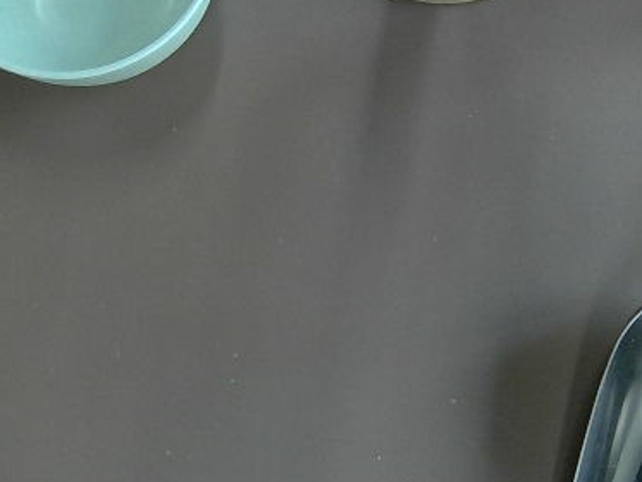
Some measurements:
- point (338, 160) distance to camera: 396 mm
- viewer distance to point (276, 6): 409 mm
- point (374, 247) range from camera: 389 mm
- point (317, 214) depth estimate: 393 mm
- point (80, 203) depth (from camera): 399 mm
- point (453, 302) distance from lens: 384 mm
